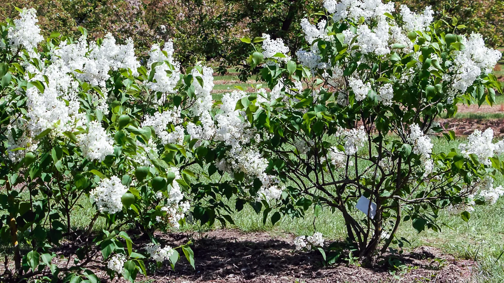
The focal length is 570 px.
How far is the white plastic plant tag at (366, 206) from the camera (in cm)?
414.1
